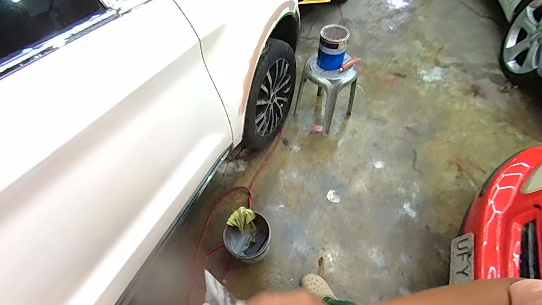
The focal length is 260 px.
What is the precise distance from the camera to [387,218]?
61.52 inches

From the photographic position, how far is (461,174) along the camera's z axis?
178.3cm

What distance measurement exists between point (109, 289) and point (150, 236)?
211 mm

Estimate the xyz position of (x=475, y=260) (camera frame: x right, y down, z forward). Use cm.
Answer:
(83.3, 44.0, 106.3)

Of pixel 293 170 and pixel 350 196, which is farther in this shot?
pixel 293 170

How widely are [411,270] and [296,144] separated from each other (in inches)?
39.42

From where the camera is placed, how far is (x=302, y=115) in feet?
6.633

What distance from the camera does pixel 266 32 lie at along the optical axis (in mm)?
1188

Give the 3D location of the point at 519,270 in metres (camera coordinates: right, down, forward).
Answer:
(0.980, 0.464, 1.029)

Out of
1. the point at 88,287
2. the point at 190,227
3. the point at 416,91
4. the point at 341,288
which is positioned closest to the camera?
the point at 88,287

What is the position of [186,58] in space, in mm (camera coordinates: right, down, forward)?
(-300, -334, 927)

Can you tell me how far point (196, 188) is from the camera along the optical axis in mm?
1178

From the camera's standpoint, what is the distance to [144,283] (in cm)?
138.5

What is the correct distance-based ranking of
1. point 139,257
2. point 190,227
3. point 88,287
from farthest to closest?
1. point 190,227
2. point 139,257
3. point 88,287

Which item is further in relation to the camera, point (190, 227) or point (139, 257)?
point (190, 227)

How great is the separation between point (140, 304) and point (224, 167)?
890 millimetres

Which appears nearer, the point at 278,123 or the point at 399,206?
the point at 399,206

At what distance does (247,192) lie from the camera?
1.667m

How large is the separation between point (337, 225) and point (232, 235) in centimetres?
63.0

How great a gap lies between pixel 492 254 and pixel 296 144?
116.6 centimetres

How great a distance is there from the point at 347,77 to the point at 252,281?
4.257 feet

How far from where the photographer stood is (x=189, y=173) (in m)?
1.126

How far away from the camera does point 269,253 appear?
1457mm
